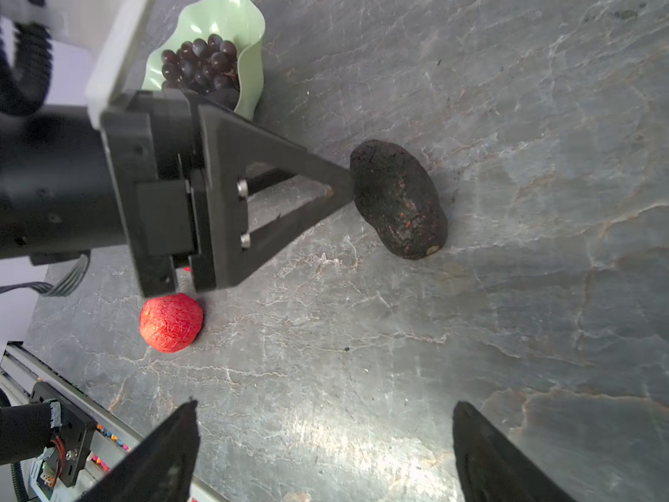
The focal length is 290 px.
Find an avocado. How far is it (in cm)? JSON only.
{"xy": [396, 197], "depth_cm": 17.9}
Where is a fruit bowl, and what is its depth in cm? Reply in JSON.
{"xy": [234, 18], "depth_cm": 34.2}
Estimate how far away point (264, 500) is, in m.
0.23
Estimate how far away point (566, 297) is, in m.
0.16
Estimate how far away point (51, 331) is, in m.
0.51
